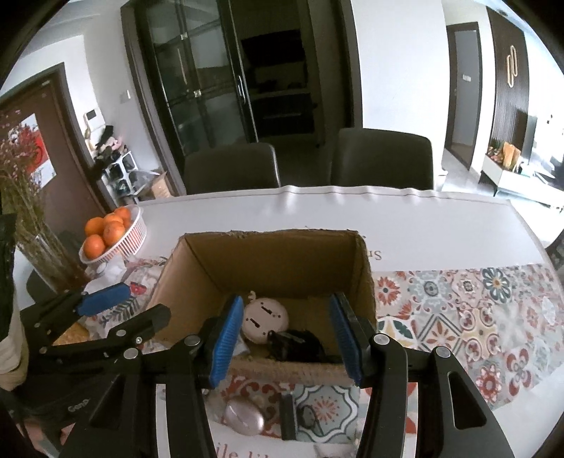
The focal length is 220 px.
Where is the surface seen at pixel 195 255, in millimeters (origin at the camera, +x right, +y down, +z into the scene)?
(-130, 18, 295)

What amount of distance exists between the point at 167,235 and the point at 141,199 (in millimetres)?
1402

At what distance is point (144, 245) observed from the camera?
0.528 m

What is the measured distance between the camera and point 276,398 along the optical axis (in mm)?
240

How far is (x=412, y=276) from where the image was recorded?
343 mm

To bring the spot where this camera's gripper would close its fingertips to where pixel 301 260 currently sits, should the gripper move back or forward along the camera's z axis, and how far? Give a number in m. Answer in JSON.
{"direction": "forward", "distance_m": 0.143}

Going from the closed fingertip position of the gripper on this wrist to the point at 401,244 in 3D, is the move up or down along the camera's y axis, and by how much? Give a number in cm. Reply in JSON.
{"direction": "up", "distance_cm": 3.2}

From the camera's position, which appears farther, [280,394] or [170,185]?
[170,185]

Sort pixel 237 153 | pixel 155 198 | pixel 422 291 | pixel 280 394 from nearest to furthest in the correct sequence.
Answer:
pixel 280 394
pixel 422 291
pixel 237 153
pixel 155 198

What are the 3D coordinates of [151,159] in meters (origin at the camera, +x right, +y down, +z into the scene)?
(-1.143, -0.706, 1.496)

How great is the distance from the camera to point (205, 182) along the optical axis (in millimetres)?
698

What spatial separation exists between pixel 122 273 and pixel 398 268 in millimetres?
547

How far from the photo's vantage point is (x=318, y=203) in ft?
1.769

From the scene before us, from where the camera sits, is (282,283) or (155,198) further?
(155,198)

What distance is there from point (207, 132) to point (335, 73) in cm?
101.8

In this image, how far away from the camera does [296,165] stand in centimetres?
201.6

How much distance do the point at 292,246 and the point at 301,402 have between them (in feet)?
0.690

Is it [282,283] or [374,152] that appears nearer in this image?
[282,283]

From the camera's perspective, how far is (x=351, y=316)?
0.296 feet

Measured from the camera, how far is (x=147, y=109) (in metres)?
1.172

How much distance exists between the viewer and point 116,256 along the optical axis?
331 mm

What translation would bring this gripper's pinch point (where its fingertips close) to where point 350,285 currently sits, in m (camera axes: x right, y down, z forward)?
(0.089, 0.023, 0.156)

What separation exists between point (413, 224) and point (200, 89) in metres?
1.553

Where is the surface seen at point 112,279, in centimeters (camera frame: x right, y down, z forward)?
(-34.9, 7.4, 33.2)

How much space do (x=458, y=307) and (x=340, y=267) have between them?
0.242 metres

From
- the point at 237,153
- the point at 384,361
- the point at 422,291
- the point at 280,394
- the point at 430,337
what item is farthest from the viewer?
the point at 237,153

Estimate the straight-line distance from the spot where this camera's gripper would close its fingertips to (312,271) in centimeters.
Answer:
16.0
